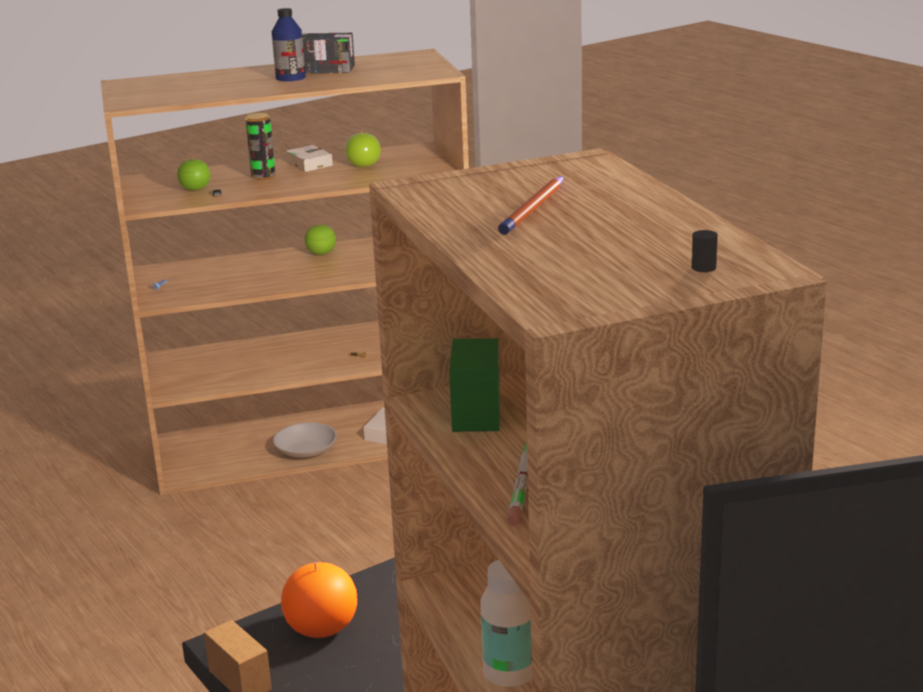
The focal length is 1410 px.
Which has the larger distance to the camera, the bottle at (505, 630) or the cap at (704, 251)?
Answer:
The bottle.
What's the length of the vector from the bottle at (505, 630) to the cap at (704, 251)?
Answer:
35.8 cm.
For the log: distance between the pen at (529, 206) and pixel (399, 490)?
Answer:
31.4 cm.
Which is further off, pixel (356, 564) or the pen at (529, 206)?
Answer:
Pixel (356, 564).
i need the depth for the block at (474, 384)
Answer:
110.5 cm.
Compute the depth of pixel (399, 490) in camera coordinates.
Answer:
122.2 cm.
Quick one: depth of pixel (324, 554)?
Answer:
286.3 cm.
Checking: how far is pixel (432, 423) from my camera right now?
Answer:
113.9 cm.
